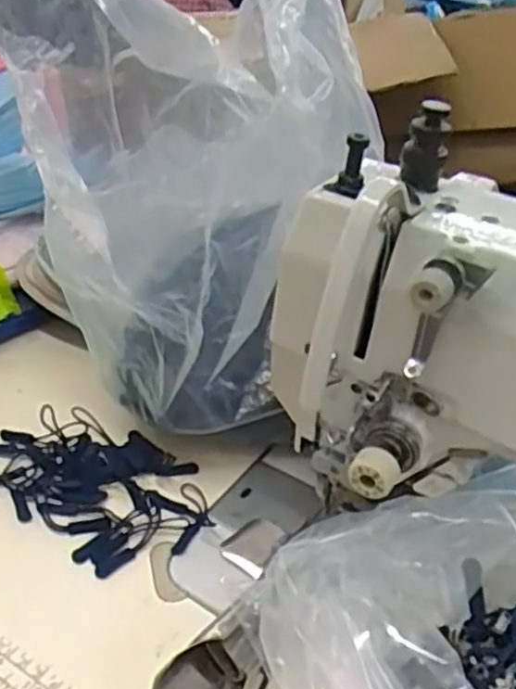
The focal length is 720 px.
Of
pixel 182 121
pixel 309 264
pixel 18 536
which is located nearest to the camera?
pixel 309 264

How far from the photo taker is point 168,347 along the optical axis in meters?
0.407

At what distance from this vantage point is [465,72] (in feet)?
4.316

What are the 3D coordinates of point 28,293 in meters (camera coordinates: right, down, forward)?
(-0.177, -0.039, 0.548)

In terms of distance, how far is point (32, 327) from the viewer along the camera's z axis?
0.569 metres

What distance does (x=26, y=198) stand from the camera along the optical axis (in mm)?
594

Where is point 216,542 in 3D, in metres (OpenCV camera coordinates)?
(-0.025, 0.117, 0.422)

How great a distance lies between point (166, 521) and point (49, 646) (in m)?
0.098

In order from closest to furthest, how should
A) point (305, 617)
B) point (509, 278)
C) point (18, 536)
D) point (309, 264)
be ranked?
point (509, 278) → point (305, 617) → point (309, 264) → point (18, 536)

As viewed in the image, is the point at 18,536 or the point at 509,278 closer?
the point at 509,278

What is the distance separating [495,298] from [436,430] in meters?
0.074

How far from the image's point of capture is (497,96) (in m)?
1.264

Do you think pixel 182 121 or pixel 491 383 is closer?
pixel 491 383

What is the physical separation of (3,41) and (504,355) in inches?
10.90

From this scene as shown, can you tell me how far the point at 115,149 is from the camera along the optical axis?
45.7 cm

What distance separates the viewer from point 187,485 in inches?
18.03

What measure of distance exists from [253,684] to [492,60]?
1.225 metres

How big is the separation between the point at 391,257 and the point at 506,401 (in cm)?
7.8

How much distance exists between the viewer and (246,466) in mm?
485

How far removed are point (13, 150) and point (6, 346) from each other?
164 millimetres

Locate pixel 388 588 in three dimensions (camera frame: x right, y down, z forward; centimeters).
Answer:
(6.1, 11.5, 33.8)

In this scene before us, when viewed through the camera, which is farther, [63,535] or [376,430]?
[63,535]

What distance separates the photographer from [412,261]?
0.300 m
